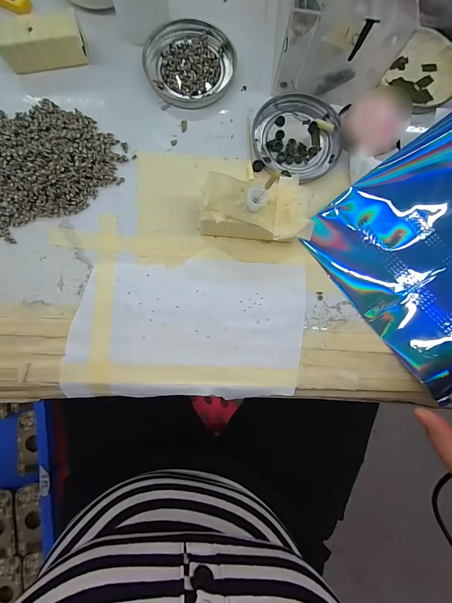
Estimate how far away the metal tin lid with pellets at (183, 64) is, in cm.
25.6
